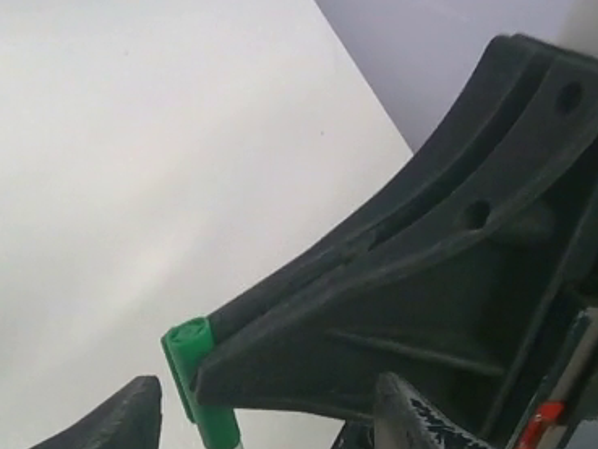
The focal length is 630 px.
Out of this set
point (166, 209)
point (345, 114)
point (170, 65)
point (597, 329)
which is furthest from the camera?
point (345, 114)

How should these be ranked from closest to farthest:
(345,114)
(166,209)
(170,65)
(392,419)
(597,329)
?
(392,419), (597,329), (166,209), (170,65), (345,114)

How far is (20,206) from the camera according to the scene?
13.21 inches

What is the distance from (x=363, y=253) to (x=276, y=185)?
0.342 meters

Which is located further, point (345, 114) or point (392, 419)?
point (345, 114)

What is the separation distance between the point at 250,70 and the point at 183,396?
0.415 m

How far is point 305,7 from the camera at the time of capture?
0.657 metres

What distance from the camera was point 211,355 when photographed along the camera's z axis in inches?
6.20

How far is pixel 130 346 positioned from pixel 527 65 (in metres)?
0.264

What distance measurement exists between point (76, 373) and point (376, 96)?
0.517 m

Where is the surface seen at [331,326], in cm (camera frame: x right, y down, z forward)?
(0.8, 2.6, 15.8)

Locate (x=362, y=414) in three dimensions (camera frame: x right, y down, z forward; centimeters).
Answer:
(1.7, 5.2, 16.9)

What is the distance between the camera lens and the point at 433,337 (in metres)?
0.165

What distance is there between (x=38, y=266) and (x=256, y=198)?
189 millimetres

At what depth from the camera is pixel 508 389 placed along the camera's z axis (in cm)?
16.2

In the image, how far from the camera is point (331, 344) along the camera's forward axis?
0.160 metres

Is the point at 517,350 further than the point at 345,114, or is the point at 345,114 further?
the point at 345,114

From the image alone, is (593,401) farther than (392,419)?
Yes

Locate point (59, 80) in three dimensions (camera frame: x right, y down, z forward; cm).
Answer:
(-14.5, -8.6, 38.9)

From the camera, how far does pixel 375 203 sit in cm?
17.5

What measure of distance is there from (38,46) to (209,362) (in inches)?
11.95

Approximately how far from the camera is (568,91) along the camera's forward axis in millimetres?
148

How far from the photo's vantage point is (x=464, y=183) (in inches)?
6.24
